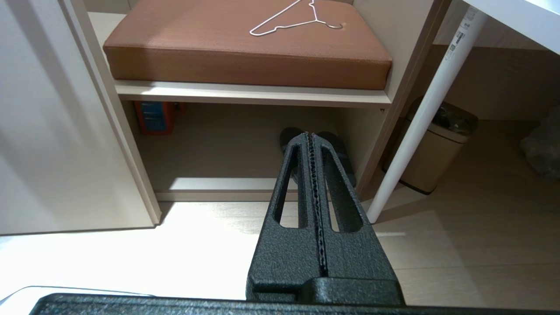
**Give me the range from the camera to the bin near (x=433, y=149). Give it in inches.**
37.4

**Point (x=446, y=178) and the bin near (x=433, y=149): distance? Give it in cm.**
26.4

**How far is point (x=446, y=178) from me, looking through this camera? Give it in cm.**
113.4

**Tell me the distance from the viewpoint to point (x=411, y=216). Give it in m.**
0.993

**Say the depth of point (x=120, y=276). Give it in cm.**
77.3

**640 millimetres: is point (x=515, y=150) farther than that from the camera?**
yep

